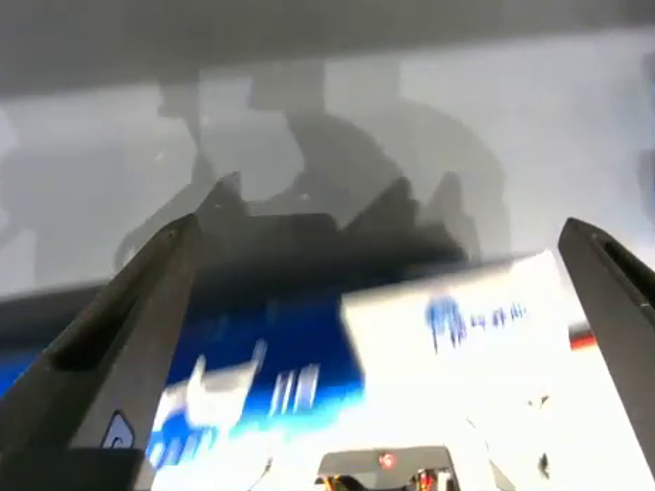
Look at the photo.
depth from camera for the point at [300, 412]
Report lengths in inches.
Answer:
Approximately 4.8 in.
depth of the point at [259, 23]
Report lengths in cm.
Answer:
Maybe 19.5 cm.
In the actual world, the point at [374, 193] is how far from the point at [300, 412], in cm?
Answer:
~10.3 cm
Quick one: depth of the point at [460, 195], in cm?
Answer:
That's 20.1 cm.
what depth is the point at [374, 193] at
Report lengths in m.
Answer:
The depth is 0.196 m.
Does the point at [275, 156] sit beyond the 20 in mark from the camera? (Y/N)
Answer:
N
